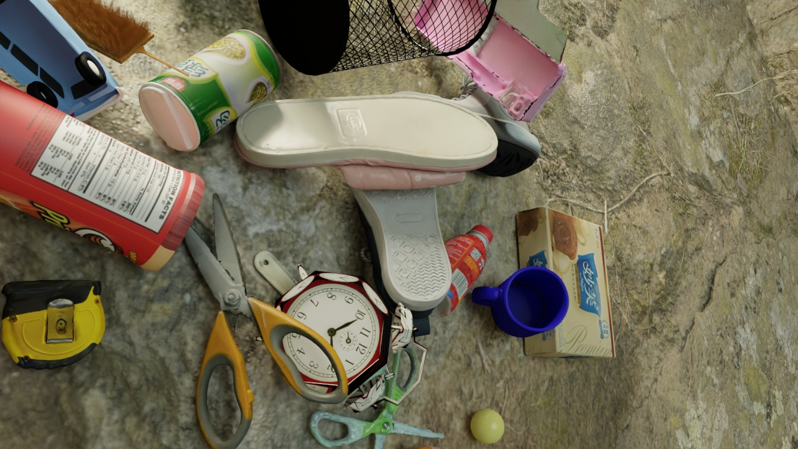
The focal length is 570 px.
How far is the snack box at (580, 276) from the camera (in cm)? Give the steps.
Edges: (555, 210), (565, 358)
Actual size parallel to the image plane ≈ 21.8 cm
Size in pixels = sqrt((565 - 555)^2 + (358 - 210)^2) = 148 px
Distance from the camera = focal length * actual size / size in pixels = 570 * 21.8 / 148 = 84.0 cm
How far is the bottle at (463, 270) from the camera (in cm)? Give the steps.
Edges: (471, 228), (447, 315)
Actual size parallel to the image plane ≈ 11.0 cm
Size in pixels = sqrt((471 - 447)^2 + (315 - 228)^2) = 90 px
Distance from the camera = focal length * actual size / size in pixels = 570 * 11.0 / 90 = 69.7 cm
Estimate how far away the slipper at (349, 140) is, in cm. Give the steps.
Edges: (234, 140), (497, 140)
Actual size parallel to the image plane ≈ 27.4 cm
Size in pixels = 497 - 234 = 263 px
Distance from the camera = focal length * actual size / size in pixels = 570 * 27.4 / 263 = 59.4 cm
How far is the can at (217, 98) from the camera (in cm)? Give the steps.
Edges: (151, 126), (274, 52)
Actual size parallel to the image plane ≈ 13.3 cm
Size in pixels = sqrt((274 - 151)^2 + (126 - 52)^2) = 144 px
Distance from the camera = focal length * actual size / size in pixels = 570 * 13.3 / 144 = 52.6 cm
